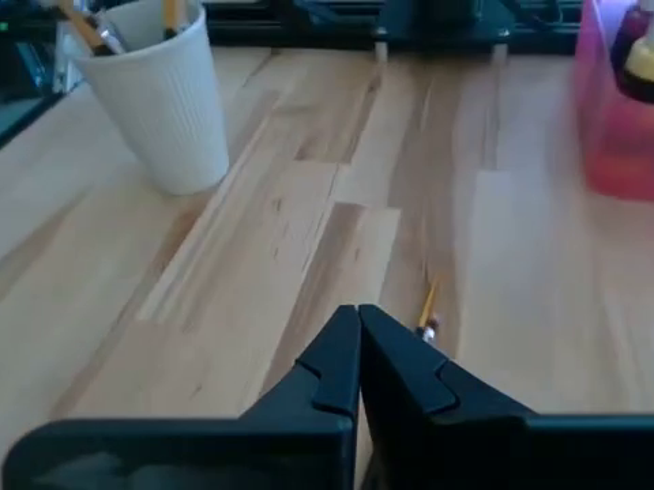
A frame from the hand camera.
Need the closer of the point at (226, 102) and the point at (632, 159) to the camera. Format: JSON
=> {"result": "point at (632, 159)"}
Tell me the distance between the point at (131, 275) and the point at (578, 396). [centimeters] No need to be exact. Format: JSON
=> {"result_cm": 25}
How far is the point at (329, 213) from where the picture was taken? [centimeters] No need to be exact. Format: JSON
=> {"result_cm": 29}
The point at (578, 396) and the point at (131, 275): which of them is farther from the lens? Format: JSON
=> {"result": "point at (131, 275)"}
Going by depth from the camera, is the point at (597, 100) the nearer one relative to the point at (458, 410)? Format: JSON
=> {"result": false}
Compute the norm of the vector from the point at (329, 213) to the point at (597, 100). [centimeters] No need to be exact. Format: JSON
=> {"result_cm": 18}
how far apart the point at (458, 410) and the point at (226, 102)
[centimeters] No need to be exact. Format: JSON
=> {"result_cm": 39}
